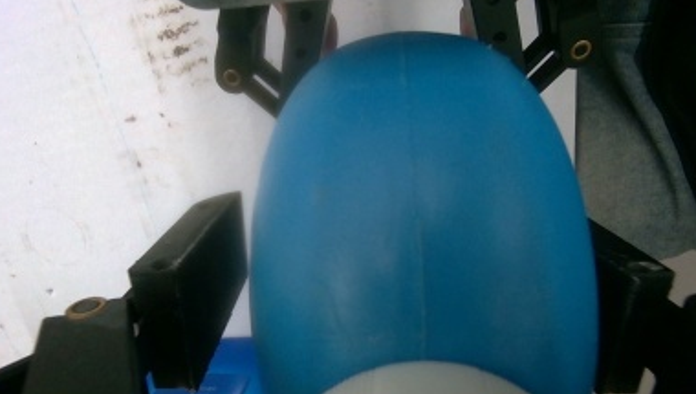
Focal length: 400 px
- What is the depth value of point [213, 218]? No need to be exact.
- 0.09 metres.
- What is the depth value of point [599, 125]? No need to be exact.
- 0.35 metres.
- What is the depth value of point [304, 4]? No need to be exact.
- 0.09 metres.
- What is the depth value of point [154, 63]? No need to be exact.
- 0.26 metres.
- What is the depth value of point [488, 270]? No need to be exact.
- 0.06 metres.
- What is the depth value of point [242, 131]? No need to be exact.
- 0.27 metres.
